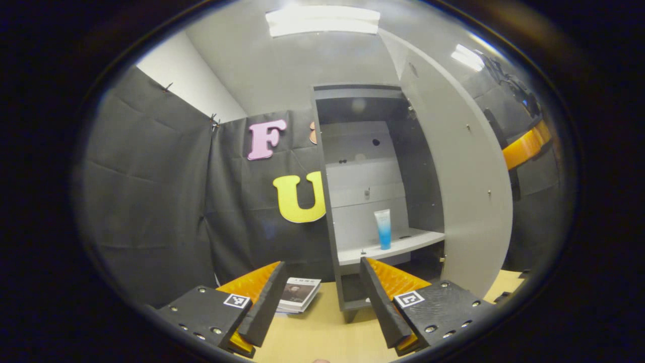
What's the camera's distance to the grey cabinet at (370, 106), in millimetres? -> Roughly 607 millimetres from the viewpoint.
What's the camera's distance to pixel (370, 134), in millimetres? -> Roughly 810 millimetres from the viewpoint.
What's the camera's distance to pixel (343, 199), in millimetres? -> Roughly 735 millimetres from the viewpoint.
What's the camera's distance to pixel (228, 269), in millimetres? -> Roughly 844 millimetres from the viewpoint.
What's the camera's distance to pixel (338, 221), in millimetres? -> Roughly 713 millimetres from the viewpoint.
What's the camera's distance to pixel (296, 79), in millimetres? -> Roughly 1894 millimetres from the viewpoint.
